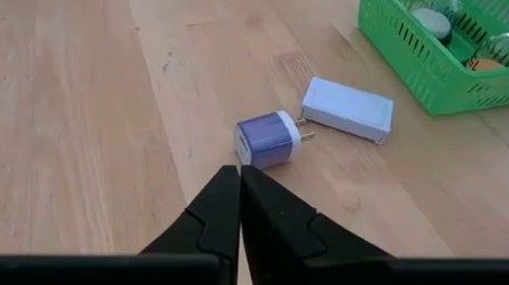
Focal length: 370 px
**Question:** How much length does the white block at <343, 108> have? In inches, please. Leave out the unit.
**Answer:** 2.4

